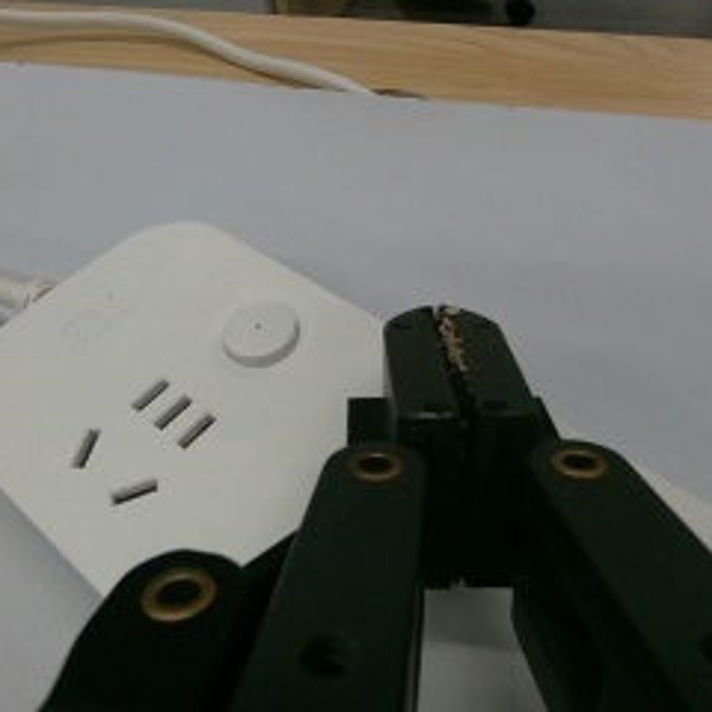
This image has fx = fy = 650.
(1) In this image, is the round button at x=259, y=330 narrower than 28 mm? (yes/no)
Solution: Yes
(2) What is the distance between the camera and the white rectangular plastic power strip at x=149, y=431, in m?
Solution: Somewhere near 0.112 m.
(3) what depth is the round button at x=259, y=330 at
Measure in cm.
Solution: Approximately 12.1 cm.
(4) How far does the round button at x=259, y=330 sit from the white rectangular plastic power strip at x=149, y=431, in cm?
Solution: I get 2.7 cm.
